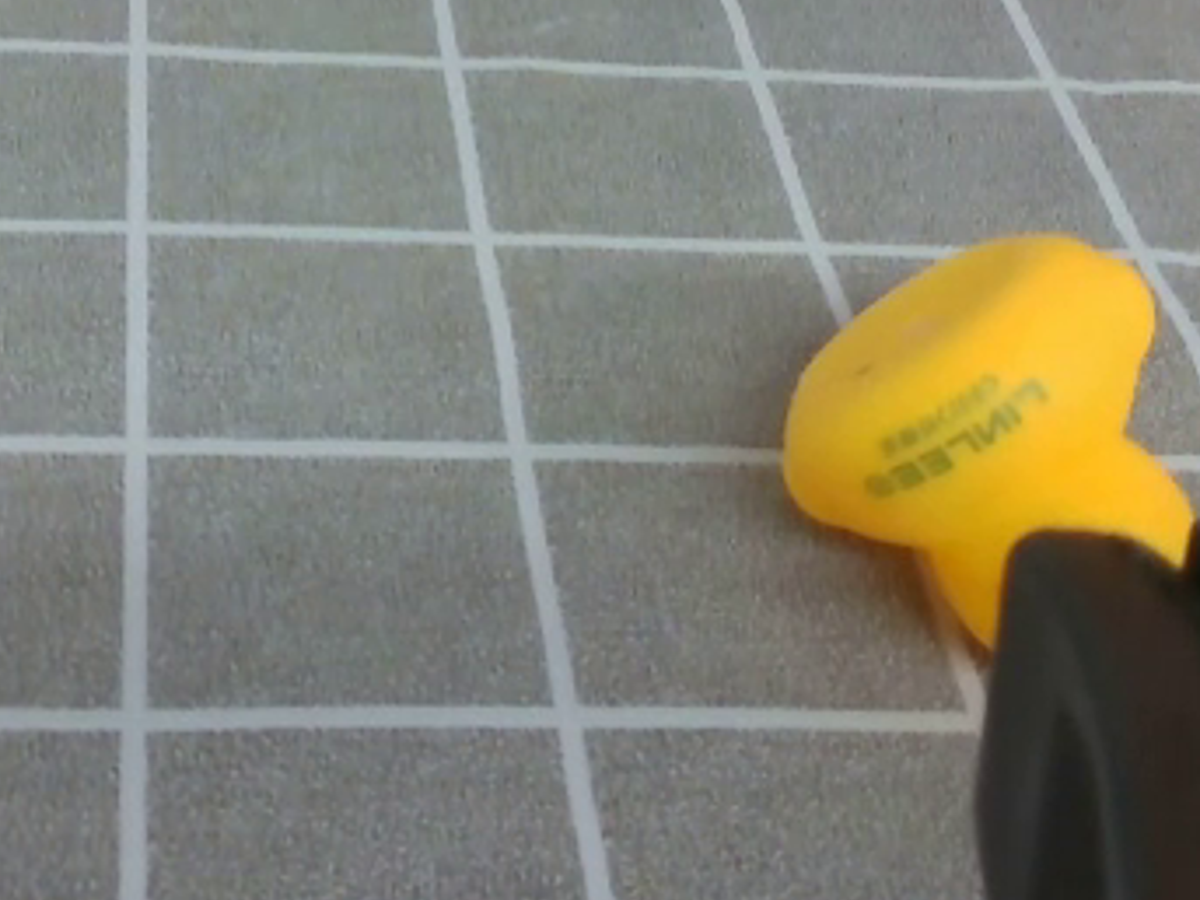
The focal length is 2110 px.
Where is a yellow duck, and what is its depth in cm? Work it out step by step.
Pixel: (970, 393)
Edge pixels: (815, 521), (1138, 377)
Size in the image = sqrt((1138 - 815)^2 + (521 - 377)^2) = 354 px
Actual size: about 4.0 cm
Distance from the camera = focal length * actual size / size in the image = 2110 * 4.0 / 354 = 23.8 cm
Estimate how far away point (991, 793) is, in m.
0.114
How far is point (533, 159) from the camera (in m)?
0.315
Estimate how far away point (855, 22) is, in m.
0.351
